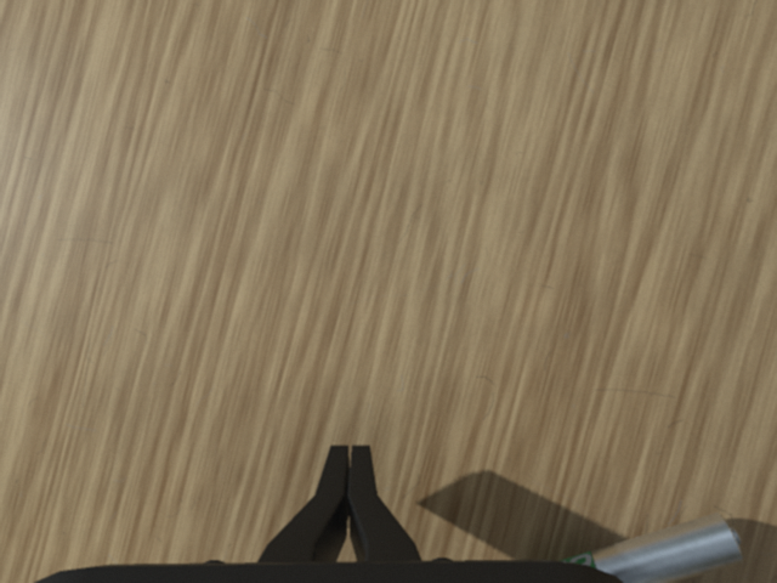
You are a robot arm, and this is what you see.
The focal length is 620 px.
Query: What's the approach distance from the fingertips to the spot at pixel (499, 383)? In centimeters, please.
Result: 1.1 cm.
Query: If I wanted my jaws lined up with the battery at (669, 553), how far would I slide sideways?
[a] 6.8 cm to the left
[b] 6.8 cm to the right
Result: [b]
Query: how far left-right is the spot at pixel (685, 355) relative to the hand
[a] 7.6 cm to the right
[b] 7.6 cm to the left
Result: [a]
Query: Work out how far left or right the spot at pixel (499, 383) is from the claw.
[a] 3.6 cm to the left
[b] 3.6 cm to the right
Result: [b]
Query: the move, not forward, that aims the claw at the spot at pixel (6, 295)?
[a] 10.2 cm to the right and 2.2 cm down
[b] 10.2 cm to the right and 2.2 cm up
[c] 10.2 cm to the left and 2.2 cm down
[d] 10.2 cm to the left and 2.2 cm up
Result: [d]
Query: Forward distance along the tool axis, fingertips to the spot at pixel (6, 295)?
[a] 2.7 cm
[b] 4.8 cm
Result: [b]
